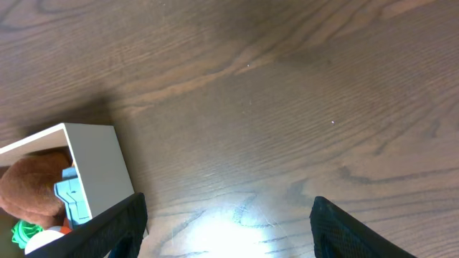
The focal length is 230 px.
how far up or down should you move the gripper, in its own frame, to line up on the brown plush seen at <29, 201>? 145 millimeters down
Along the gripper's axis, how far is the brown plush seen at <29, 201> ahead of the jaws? around 164 millimeters
